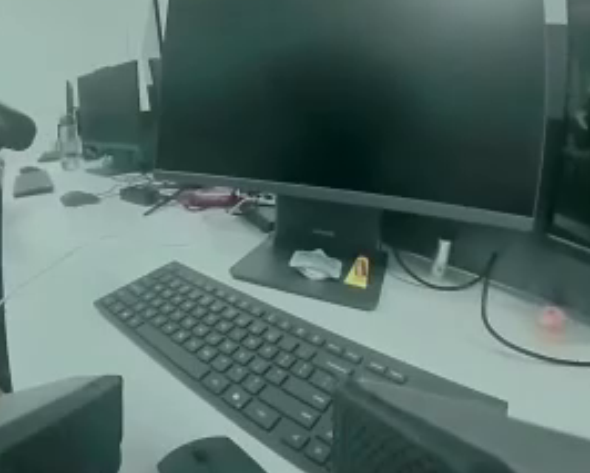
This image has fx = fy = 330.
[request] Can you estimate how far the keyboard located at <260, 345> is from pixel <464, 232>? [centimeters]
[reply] Approx. 36.4 centimeters
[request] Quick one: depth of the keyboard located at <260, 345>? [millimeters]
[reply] Approx. 317 millimeters
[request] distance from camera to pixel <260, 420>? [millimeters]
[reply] Approx. 241 millimeters
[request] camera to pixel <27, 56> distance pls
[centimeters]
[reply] Approx. 183.0 centimeters
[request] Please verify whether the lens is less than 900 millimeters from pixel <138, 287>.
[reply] Yep
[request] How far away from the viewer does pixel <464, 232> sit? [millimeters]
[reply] Approx. 504 millimeters
